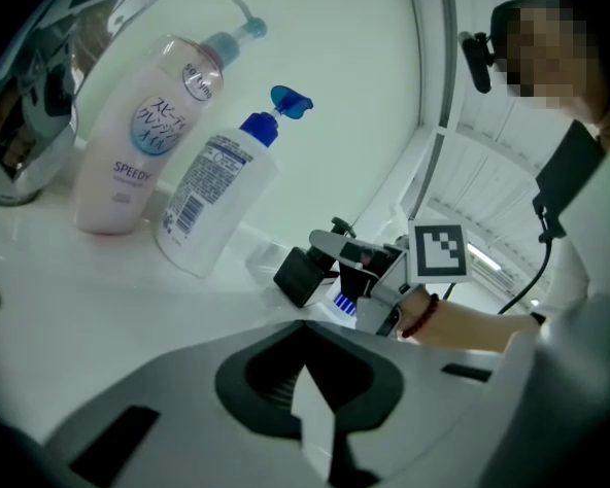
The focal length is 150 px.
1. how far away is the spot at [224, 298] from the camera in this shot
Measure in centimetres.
I'd say 12 centimetres.
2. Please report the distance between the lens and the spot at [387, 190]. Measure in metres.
I'd estimate 1.20 metres.
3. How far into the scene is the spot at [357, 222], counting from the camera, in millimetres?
Roughly 1235 millimetres.
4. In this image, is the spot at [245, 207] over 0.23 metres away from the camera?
No
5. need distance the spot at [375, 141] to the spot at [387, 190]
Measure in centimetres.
roughly 54 centimetres
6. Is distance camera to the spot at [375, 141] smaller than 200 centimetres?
Yes
